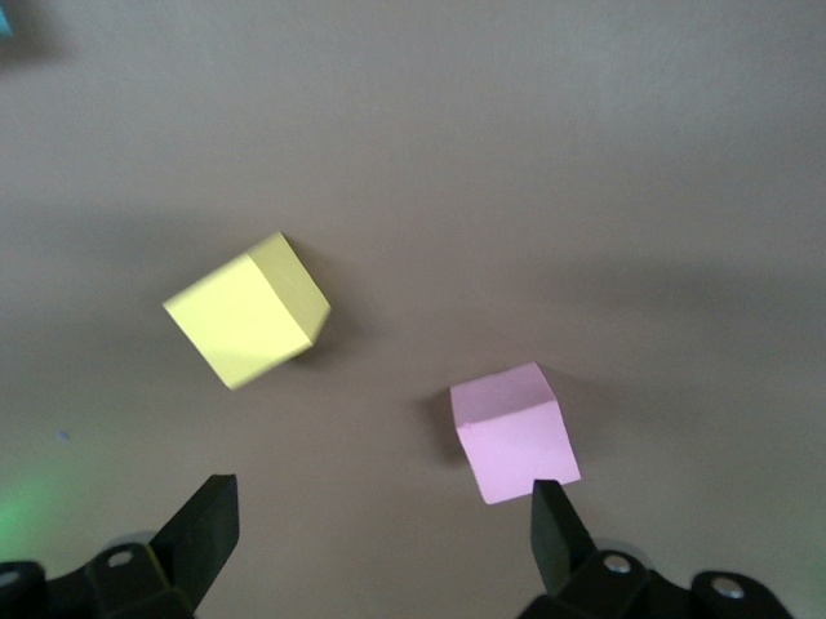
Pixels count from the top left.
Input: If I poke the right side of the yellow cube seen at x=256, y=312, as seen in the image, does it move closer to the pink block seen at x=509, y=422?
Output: No.
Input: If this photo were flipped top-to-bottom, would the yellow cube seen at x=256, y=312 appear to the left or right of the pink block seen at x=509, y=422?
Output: Left.
